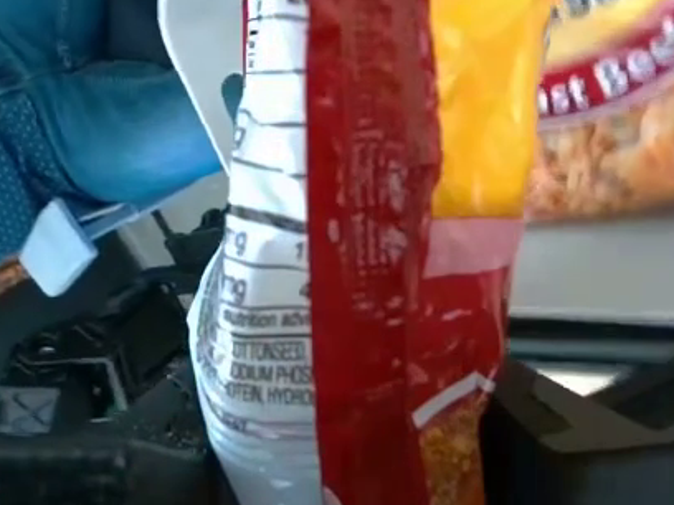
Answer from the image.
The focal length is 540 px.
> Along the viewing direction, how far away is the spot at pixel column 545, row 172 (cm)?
18.1cm or so.
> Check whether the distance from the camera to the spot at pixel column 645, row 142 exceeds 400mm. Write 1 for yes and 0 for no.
0
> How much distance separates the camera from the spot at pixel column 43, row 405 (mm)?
336mm or so.
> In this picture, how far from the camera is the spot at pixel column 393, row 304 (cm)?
6.0cm, roughly.
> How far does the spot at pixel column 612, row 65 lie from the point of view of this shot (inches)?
It's 5.9in away.
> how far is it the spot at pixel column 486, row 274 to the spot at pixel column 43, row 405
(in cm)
I get 35.7cm.
